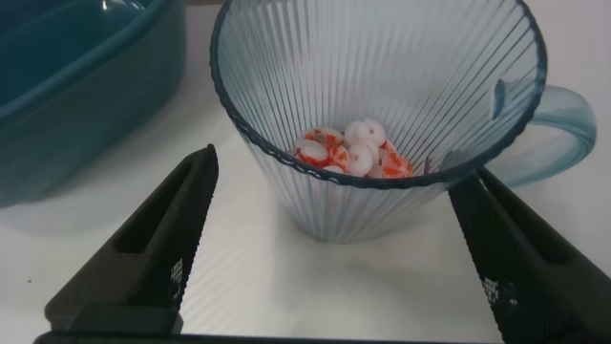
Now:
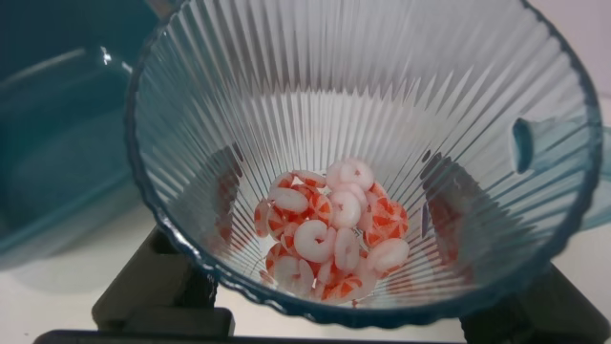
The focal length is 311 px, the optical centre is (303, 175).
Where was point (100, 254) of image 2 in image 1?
[106, 194]
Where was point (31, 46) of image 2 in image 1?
out of view
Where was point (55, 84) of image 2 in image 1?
[33, 27]
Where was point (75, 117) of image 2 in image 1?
[60, 58]
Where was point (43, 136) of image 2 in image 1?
[27, 81]
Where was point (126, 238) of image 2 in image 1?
[132, 174]
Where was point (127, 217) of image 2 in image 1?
[130, 153]
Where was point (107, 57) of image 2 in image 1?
out of view
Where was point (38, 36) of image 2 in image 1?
out of view
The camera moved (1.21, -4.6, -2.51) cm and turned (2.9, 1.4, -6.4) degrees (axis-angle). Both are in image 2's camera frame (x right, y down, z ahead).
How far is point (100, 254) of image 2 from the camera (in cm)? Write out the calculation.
Same point in image 1: (106, 194)
Lens distortion: small
With the camera's turn undone = (106, 194) rotated by (-2.9, -1.4, 6.4) degrees = (93, 187)
Shift in y = 187 − 254 = -67 px
Pixels from centre = 187 − 175 = 12 px
Depth = (focal length × move down − pixels from centre × move ahead) ÷ shift = (311 × (-4.6) − 12 × (-2.51)) ÷ (-67) = (-1430.6 − (-30.12)) ÷ (-67) = -1400.48 ÷ (-67) = 20.9 cm
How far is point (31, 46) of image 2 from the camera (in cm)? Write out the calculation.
Same point in image 1: out of view, so can't triangulate
Estimated depth ≈ 24.6 cm
